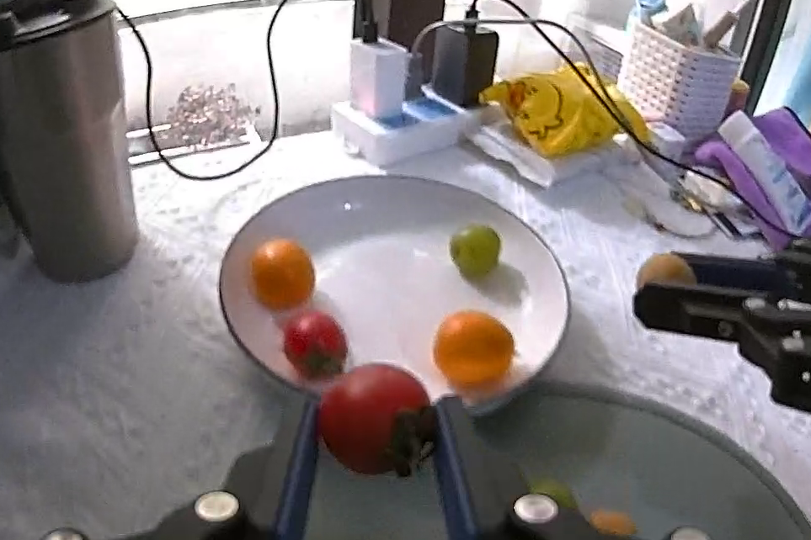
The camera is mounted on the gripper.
Q: open gripper how much for the green fruit at pixel [475, 251], in centimetres?
A: 2.9
Q: Is the width of the red tomato at pixel [376, 425] above 1 cm? True or false?
A: True.
Q: Which is farther out, the white basket at pixel [676, 83] or the green fruit at pixel [475, 251]?
A: white basket
Q: Depth to the red tomato at pixel [376, 425], please. Use centimetres.
A: 10.9
